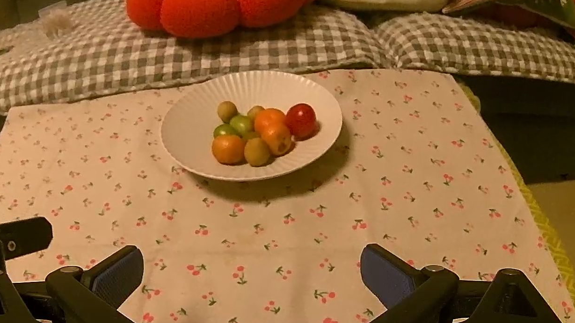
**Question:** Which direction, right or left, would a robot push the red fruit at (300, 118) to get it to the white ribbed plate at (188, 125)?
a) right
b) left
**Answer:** b

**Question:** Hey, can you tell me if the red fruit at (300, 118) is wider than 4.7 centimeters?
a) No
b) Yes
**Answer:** a

